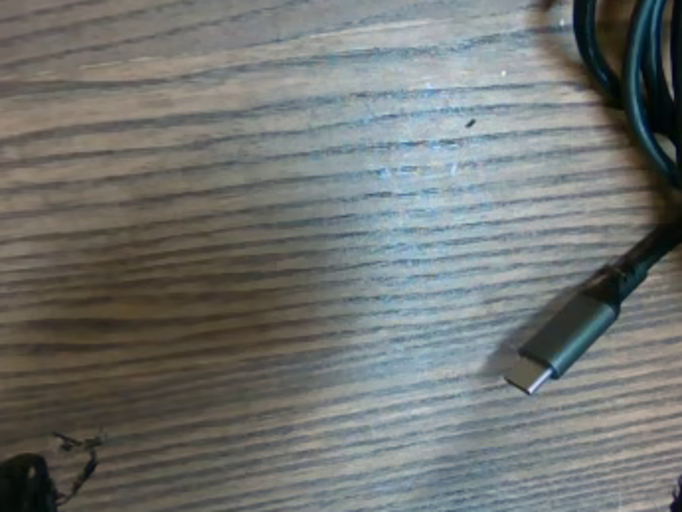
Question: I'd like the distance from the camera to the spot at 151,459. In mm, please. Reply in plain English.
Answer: 149 mm from the camera.

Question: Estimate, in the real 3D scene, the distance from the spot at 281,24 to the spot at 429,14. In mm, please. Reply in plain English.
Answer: The distance is about 35 mm.

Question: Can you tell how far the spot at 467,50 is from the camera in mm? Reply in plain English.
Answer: Looks like 154 mm.

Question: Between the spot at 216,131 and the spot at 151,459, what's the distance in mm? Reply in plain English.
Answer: About 77 mm.

